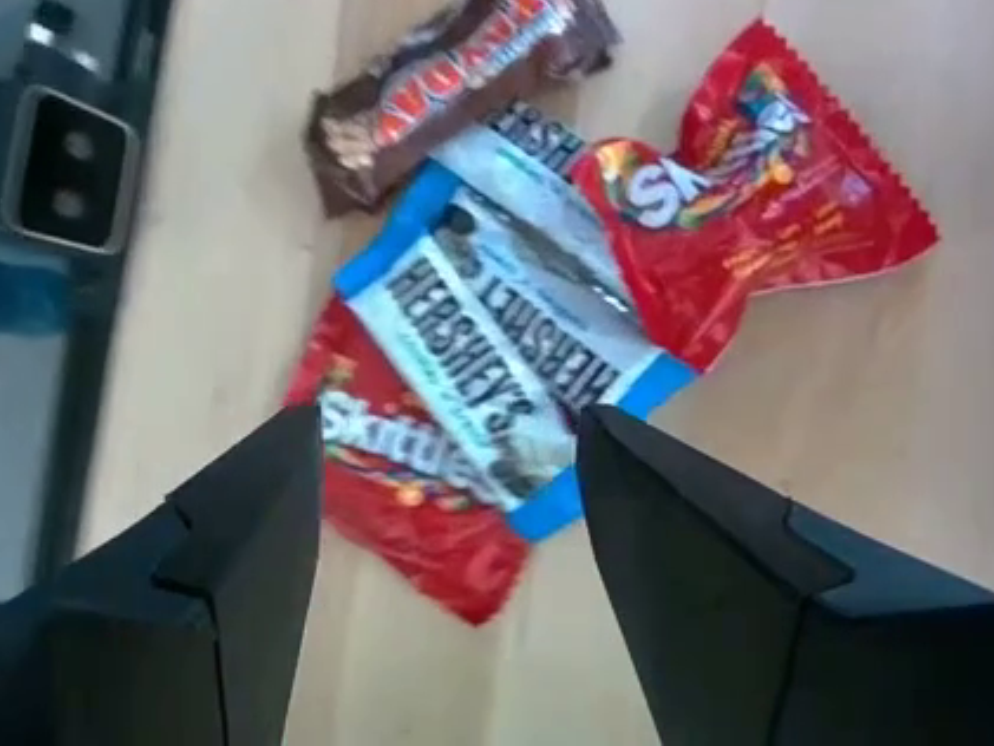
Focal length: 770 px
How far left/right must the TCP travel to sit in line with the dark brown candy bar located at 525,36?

Probably 2.2 cm to the right.

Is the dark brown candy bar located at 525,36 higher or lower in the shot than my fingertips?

The dark brown candy bar located at 525,36 is higher in the shot.

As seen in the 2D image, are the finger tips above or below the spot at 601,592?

In the 2D image, the finger tips are above the spot at 601,592.

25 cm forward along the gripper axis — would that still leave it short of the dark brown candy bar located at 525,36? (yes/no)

no

